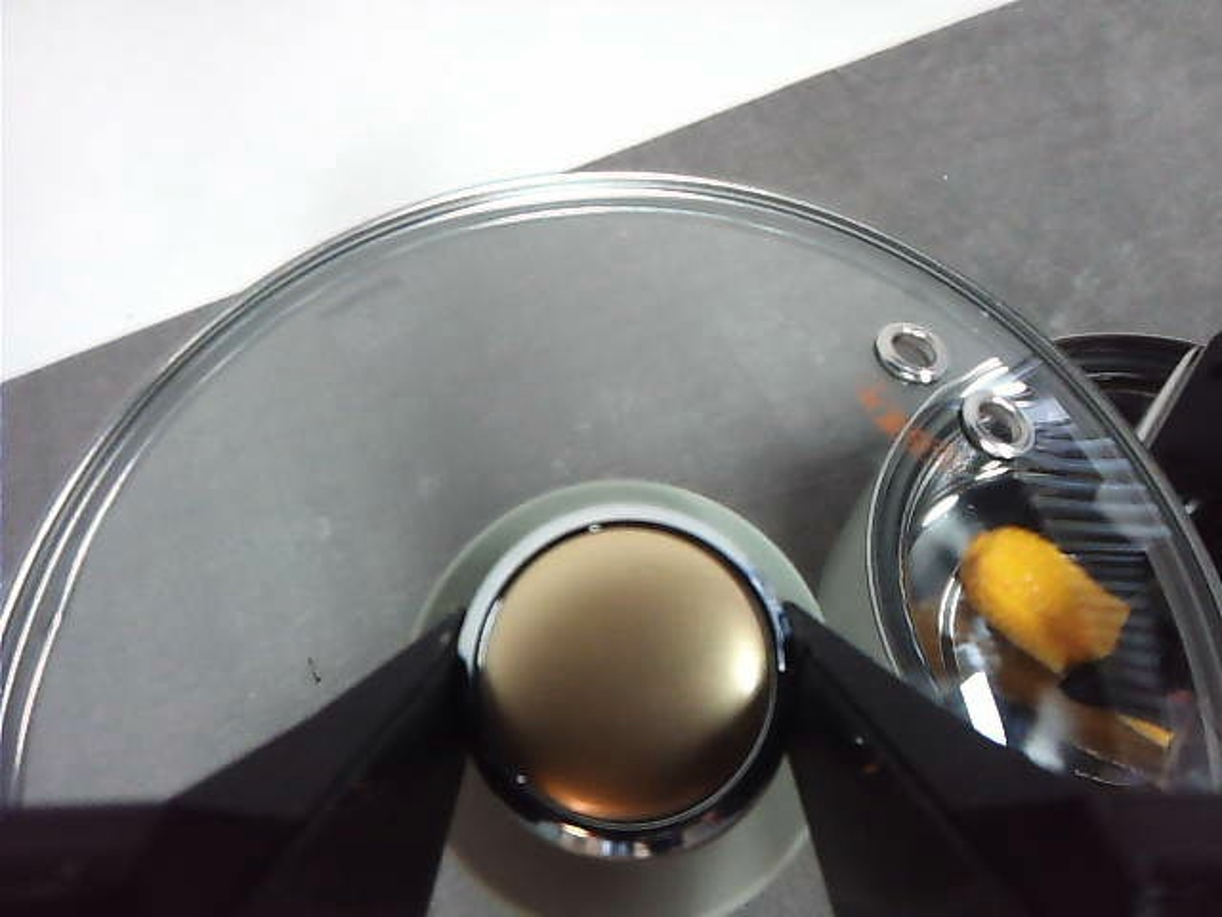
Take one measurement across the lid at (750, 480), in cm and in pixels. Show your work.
True size ≈ 21.7 cm
Endpoints: (64, 493), (1154, 473)
Size in pixels = √((1154 - 64)² + (493 - 473)²) = 1090 px
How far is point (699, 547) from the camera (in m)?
0.11
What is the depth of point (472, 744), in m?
0.11
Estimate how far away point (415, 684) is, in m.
0.10
